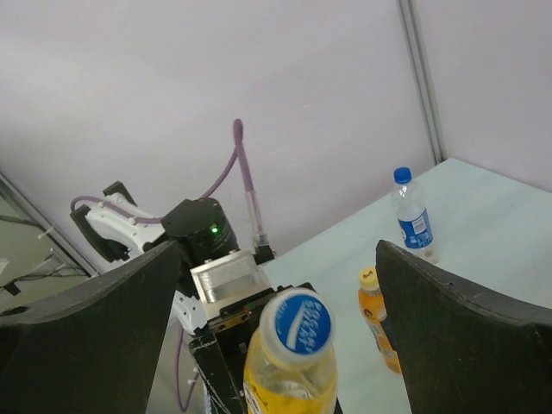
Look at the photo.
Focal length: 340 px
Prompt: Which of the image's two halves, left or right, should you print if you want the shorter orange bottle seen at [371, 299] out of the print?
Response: left

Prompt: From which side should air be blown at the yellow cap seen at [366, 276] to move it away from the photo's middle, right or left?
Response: left

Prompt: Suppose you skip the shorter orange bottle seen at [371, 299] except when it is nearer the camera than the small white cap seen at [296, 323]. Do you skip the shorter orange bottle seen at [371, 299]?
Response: yes

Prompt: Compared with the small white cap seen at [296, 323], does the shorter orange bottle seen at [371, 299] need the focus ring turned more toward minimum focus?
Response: no

